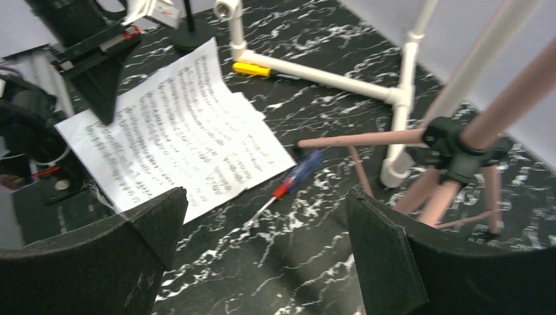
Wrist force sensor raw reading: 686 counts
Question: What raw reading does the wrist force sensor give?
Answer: 686 counts

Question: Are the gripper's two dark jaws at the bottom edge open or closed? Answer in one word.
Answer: Open

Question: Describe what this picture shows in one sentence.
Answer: A gripper's view of a black marble-patterned surface with printed papers, a red and blue screwdriver, a yellow-ended tool, white pipes and copper-coloured rods joined by a black fitting, with black robot parts at the left.

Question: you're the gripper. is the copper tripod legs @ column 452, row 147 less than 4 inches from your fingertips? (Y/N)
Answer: N

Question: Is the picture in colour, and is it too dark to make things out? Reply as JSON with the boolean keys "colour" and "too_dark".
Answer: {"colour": true, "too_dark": false}

